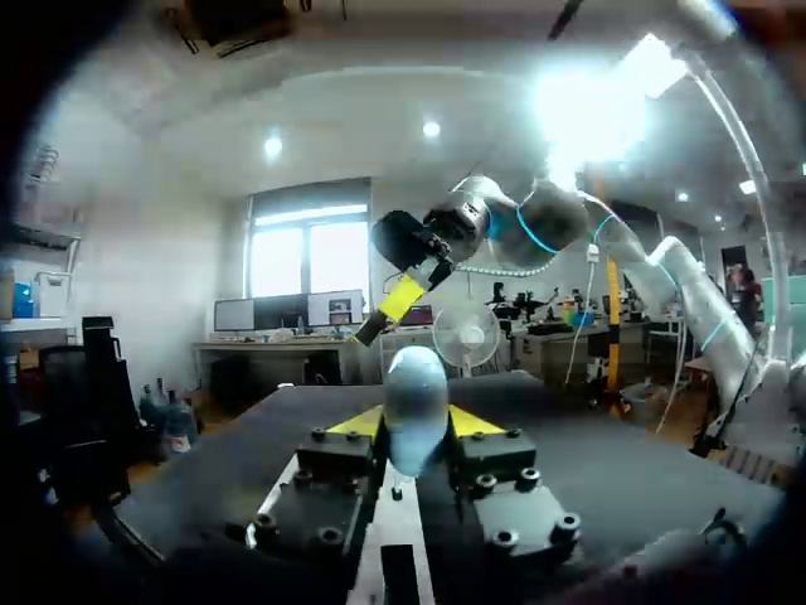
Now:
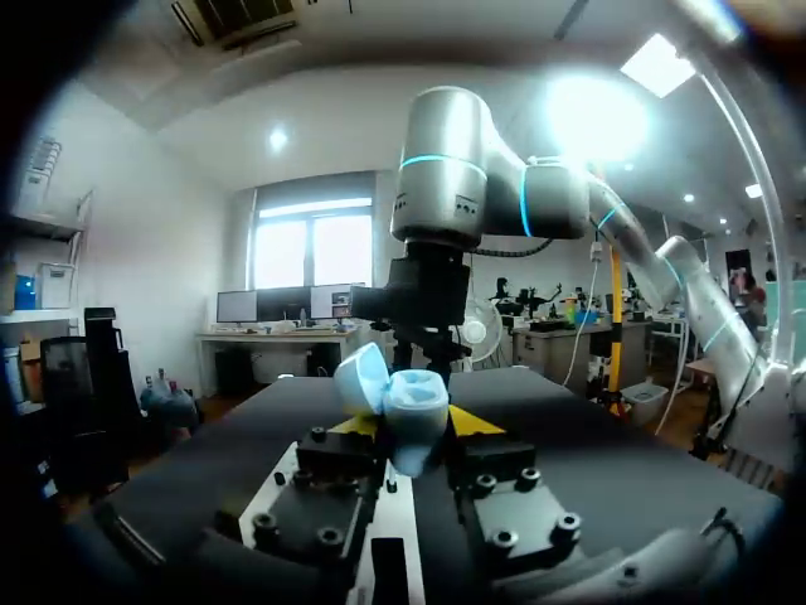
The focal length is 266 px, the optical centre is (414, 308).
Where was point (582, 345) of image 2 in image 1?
[580, 347]
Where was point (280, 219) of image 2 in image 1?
[276, 227]
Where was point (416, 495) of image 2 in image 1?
[421, 502]
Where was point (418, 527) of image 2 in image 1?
[424, 531]
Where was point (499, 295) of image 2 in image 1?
[496, 299]
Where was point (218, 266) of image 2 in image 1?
[215, 274]
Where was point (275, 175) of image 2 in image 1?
[270, 183]
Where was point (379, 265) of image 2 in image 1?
[376, 271]
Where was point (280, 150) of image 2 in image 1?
[275, 157]
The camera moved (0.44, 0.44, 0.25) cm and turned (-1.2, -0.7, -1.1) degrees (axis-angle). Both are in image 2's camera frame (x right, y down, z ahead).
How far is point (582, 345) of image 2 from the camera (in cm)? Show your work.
Same point in image 1: (580, 347)
Lens distortion: too large to triangulate
Depth ≈ 155.8 cm
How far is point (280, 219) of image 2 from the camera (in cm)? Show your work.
Same point in image 1: (276, 227)
Lens distortion: too large to triangulate
Depth ≈ 285.3 cm
